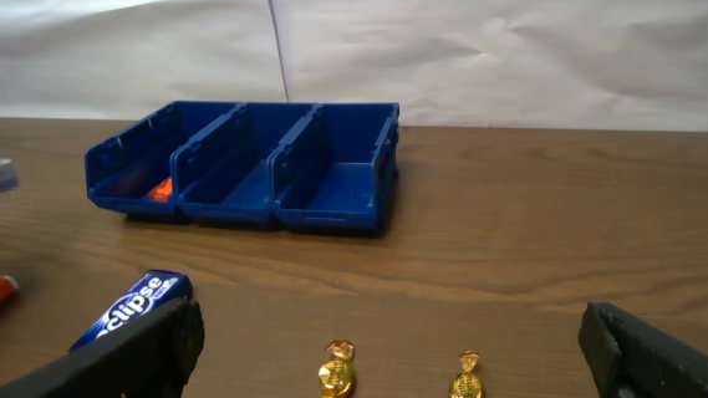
### If the blue mint pack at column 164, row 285 were dragged vertically to the bottom of the photo, would the bottom-left quarter contain it?
yes

### If some code reports x(the gold candy at column 336, row 373) > x(the blue mint pack) for this photo, which way across the image, left or right, does its x-axis run?
right

### If the photo were a map with north at the top, would the blue mint pack be north of the gold candy at column 336, row 373?
yes

### Tearing strips off a print of this image starting at its bottom, which of the blue mint pack or the gold candy at column 336, row 373 is torn away first?
the gold candy

